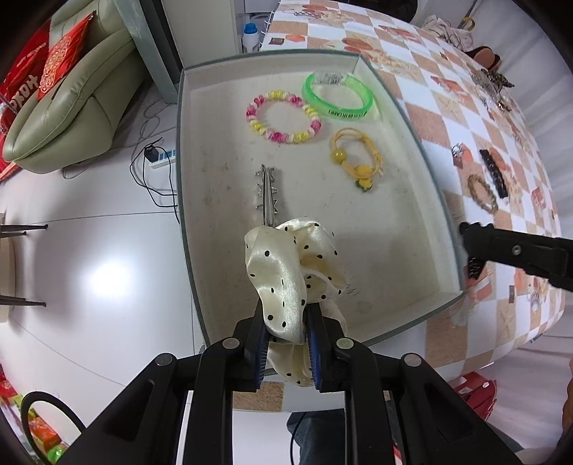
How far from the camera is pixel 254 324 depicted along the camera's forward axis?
0.091 m

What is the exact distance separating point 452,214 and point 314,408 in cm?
24.4

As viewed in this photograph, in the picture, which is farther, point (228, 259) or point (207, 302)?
point (228, 259)

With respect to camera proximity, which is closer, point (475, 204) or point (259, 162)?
point (259, 162)

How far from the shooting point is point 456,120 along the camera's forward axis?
8.96 inches

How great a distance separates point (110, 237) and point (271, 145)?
918mm

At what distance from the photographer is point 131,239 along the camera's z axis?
2.376 ft

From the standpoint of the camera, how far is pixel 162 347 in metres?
0.674

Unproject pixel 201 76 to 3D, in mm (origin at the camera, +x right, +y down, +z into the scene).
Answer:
(-98, -190, 181)

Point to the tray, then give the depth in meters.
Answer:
[201, 250], 0.159 meters

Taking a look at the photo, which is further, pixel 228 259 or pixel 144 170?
pixel 144 170

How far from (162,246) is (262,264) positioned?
2.566 ft

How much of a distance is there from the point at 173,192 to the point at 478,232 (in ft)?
2.940

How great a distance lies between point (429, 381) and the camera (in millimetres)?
52

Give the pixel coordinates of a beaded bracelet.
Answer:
(283, 116)

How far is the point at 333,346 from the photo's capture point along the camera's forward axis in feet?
0.257

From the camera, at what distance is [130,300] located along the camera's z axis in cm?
68.8

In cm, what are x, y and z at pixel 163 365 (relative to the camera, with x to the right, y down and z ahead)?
(-4.5, 4.4, 6.1)

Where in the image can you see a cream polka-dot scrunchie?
[290,265]

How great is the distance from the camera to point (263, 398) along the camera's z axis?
154mm
